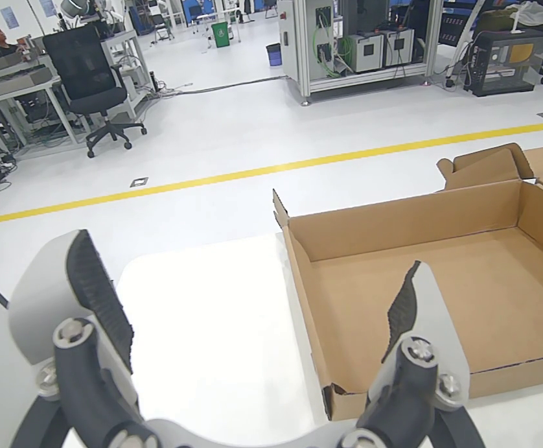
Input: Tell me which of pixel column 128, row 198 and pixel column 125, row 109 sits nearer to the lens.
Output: pixel column 128, row 198
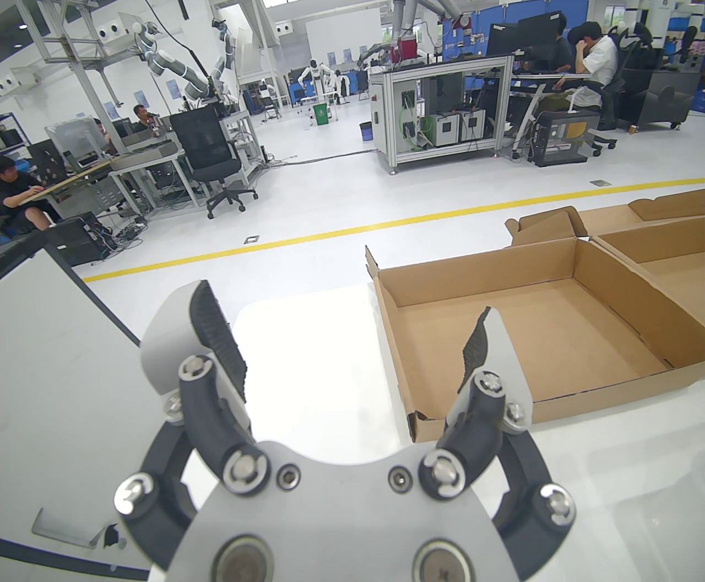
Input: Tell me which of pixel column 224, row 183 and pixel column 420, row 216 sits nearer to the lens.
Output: pixel column 420, row 216
